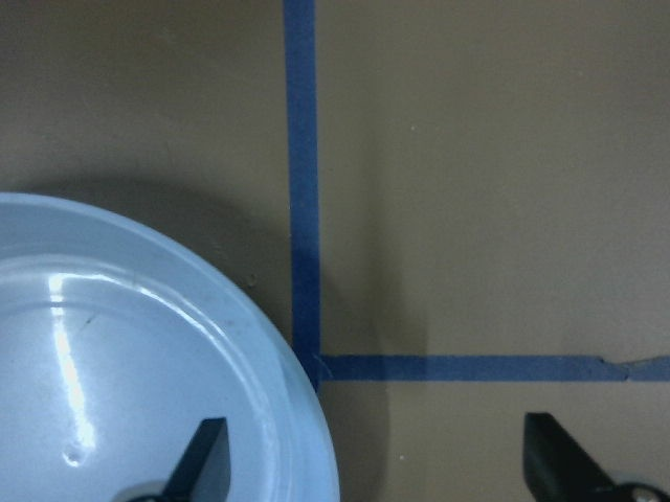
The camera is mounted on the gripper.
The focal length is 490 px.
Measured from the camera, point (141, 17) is 0.158 m away.
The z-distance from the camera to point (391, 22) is 0.156 m.
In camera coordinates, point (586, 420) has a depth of 0.177 m.
